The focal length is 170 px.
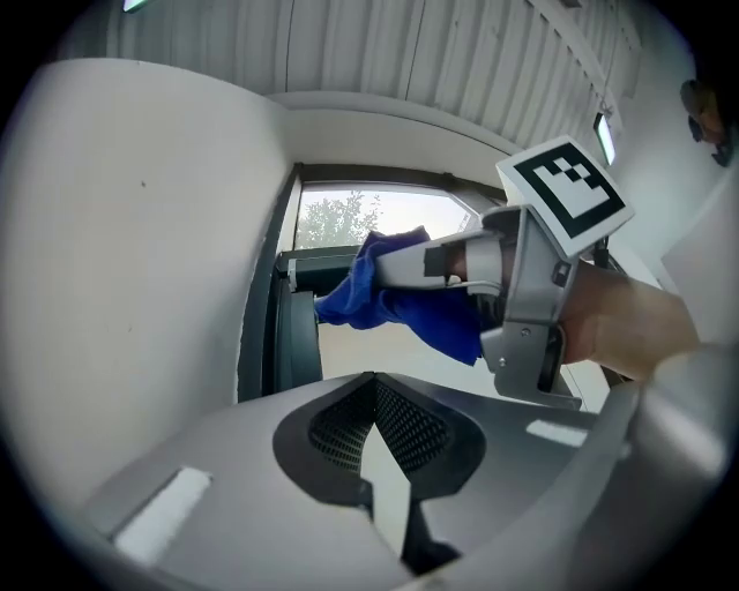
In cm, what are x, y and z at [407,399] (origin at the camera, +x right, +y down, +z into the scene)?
(1.7, 5.2, 7.4)

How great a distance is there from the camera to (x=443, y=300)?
119mm

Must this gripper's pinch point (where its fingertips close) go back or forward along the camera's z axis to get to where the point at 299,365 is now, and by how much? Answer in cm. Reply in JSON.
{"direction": "forward", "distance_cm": 7.5}

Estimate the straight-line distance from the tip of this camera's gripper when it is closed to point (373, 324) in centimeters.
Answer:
4.4

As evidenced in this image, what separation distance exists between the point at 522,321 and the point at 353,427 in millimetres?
107

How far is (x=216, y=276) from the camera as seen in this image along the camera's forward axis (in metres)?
0.16

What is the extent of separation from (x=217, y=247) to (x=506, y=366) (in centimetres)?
28.5

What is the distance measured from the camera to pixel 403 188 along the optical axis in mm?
969

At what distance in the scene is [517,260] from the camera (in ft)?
0.24

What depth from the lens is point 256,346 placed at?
18.1 centimetres

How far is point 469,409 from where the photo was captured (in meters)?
0.06

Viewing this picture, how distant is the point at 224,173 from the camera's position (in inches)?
6.24

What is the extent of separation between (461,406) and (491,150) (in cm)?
158.1

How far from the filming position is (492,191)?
113.7 centimetres

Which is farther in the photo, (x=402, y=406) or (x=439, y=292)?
(x=439, y=292)

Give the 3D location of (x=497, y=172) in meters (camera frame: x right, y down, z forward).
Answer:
(0.993, -0.941, 1.040)

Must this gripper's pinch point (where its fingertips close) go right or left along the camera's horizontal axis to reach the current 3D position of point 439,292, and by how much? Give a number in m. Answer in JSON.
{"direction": "right", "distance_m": 0.040}

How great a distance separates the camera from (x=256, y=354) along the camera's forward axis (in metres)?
0.17

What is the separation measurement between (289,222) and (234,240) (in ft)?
0.81

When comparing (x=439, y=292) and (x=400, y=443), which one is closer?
(x=400, y=443)

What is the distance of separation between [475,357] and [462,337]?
0.059 feet

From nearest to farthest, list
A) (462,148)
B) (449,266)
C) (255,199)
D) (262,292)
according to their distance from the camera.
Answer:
1. (449,266)
2. (262,292)
3. (255,199)
4. (462,148)

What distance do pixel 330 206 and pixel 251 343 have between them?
821mm

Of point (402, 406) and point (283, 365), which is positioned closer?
point (402, 406)

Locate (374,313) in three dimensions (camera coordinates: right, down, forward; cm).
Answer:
(0.3, 1.8, 14.0)

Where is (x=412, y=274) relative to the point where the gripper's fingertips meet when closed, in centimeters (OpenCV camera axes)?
(2.0, -6.5, 0.5)

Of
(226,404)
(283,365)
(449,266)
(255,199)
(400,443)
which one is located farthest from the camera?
(255,199)
